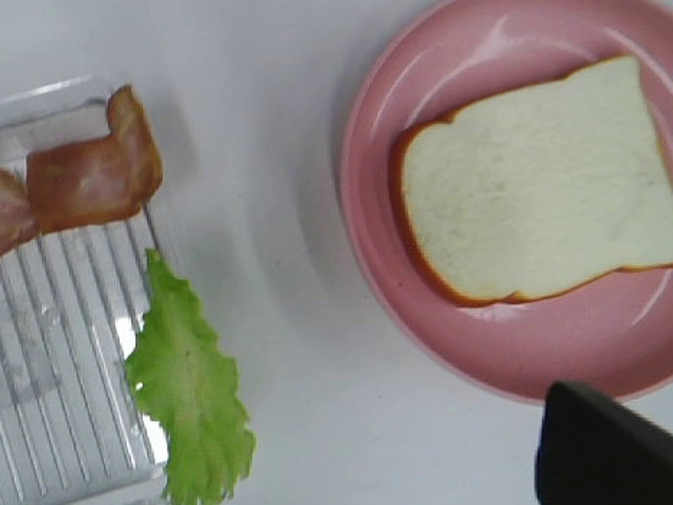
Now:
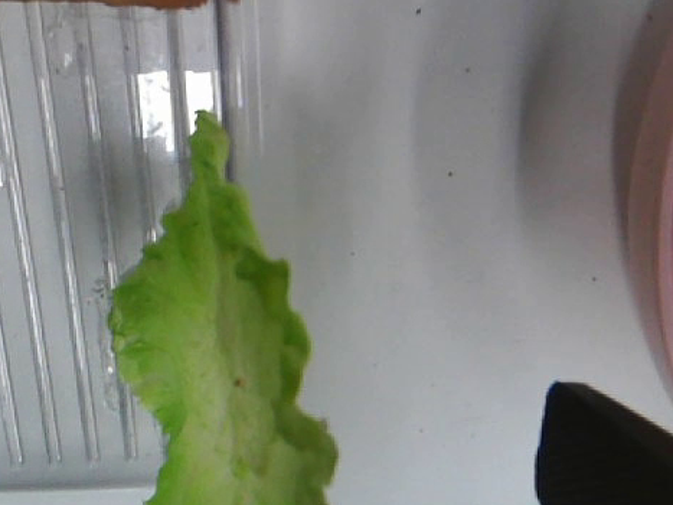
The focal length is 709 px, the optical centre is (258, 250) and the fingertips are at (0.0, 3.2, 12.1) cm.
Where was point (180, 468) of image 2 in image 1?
[176, 431]
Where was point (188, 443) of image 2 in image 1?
[179, 422]
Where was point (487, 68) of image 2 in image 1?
[278, 211]
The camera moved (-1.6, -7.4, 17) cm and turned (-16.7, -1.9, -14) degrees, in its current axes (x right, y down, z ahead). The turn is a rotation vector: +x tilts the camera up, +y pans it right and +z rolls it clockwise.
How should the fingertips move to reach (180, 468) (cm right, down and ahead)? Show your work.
Match in image 1: (176, 431)
Lens distortion: small
Corrected for the turn = (176, 431) rotated by (16.7, 1.9, 14) degrees = (186, 201)
Parallax in y = 201 - 468 = -267 px
Pixels from centre = 201 - 250 = -49 px
Depth = (focal length * move down - pixels from centre * move ahead) / parallax = (709 * (-7.4) - (-49) * 17) / (-267) = (-5246.6 - (-833)) / (-267) = -4413.6 / (-267) = 16.5 cm
Right of the camera = (x - centre x) * depth / focal length = (180 - 258) * 16.5 / 709 = -1.8 cm
Down from the camera = (y - centre y) * depth / focal length = (468 - 250) * 16.5 / 709 = 5.1 cm
Offset = (right, down, depth) - fingertips = (-1.8, 5.1, 16.5) - (0.0, 3.2, 12.1) = (-1.8, 1.9, 4.4) cm
Between the fingers? no
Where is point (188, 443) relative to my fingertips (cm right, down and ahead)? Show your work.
Match in image 1: (179, 422)
Lens distortion: small
Corrected for the turn = (179, 422) rotated by (16.7, 1.9, 14) degrees = (191, 193)
Parallax in y = 193 - 443 = -250 px
Pixels from centre = 193 - 250 = -57 px
Depth = (focal length * move down - pixels from centre * move ahead) / parallax = (709 * (-7.4) - (-57) * 17) / (-250) = (-5246.6 - (-969)) / (-250) = -4277.6 / (-250) = 17.1 cm
Right of the camera = (x - centre x) * depth / focal length = (188 - 258) * 17.1 / 709 = -1.7 cm
Down from the camera = (y - centre y) * depth / focal length = (443 - 250) * 17.1 / 709 = 4.7 cm
Offset = (right, down, depth) - fingertips = (-1.7, 4.7, 17.1) - (0.0, 3.2, 12.1) = (-1.7, 1.5, 5.0) cm
Between the fingers? no
